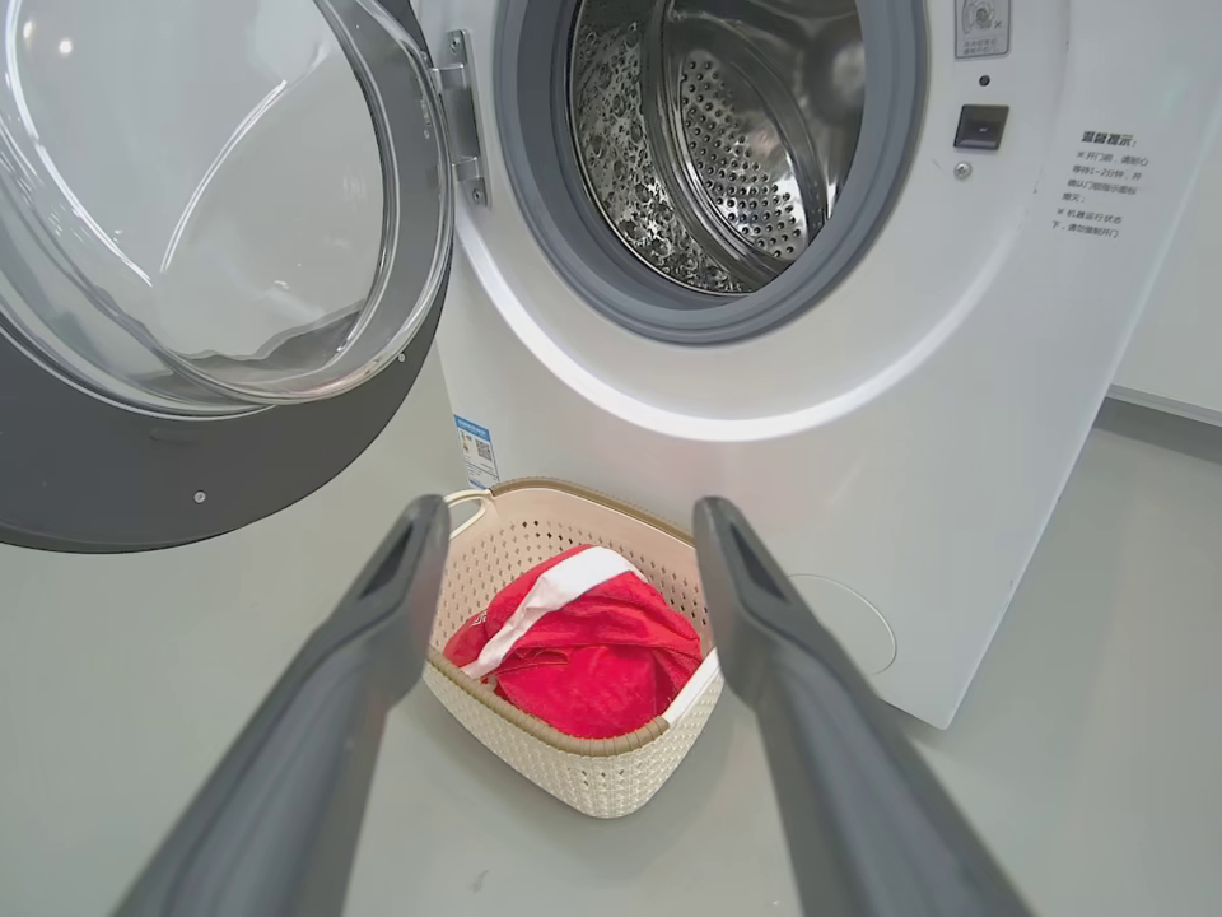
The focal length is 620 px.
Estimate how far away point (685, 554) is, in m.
0.530
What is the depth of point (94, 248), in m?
0.310
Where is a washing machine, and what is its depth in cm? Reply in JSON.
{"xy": [28, 212], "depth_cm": 28.8}
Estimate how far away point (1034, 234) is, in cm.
30.0
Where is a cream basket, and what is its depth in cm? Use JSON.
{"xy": [542, 517], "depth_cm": 61.6}
